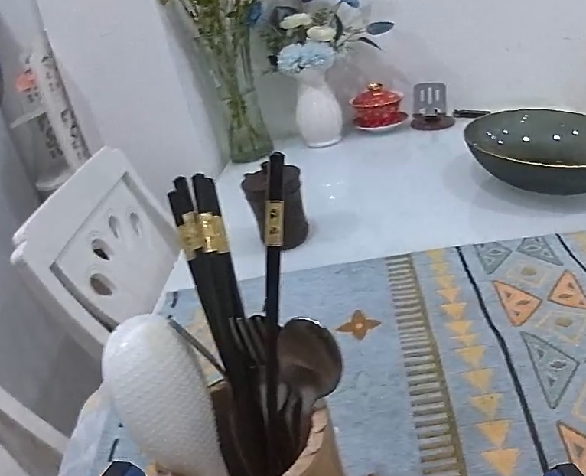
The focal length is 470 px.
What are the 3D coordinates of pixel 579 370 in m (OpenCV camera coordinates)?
(0.236, 0.101, 0.325)

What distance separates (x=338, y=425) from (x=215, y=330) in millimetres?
162

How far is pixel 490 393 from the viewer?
0.330 metres

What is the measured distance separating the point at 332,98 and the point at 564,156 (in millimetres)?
468

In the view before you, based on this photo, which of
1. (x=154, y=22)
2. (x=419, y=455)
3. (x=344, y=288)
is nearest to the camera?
(x=419, y=455)

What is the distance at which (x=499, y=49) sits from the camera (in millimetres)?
918

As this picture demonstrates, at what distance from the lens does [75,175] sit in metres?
0.656

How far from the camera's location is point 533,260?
1.566 ft

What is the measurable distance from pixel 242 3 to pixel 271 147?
12.69 inches

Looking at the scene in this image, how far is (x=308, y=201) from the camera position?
743 millimetres

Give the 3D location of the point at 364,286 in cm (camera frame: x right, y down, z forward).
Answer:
(7.8, 5.3, 50.8)

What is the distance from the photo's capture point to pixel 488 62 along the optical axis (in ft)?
3.072

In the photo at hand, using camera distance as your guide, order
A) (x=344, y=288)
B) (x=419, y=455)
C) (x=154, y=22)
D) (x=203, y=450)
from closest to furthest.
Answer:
(x=203, y=450) → (x=419, y=455) → (x=344, y=288) → (x=154, y=22)

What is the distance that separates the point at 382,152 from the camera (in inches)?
33.94

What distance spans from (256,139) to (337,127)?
17.1cm

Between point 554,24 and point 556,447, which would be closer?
point 556,447

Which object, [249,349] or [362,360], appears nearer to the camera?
[249,349]

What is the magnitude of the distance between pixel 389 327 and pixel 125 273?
0.429 m

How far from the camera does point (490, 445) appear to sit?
0.291 metres

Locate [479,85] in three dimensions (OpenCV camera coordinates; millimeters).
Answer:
(404, -360, 967)

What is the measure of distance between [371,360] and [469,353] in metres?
0.087

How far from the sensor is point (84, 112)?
87.4 centimetres

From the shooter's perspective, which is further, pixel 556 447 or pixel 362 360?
pixel 362 360
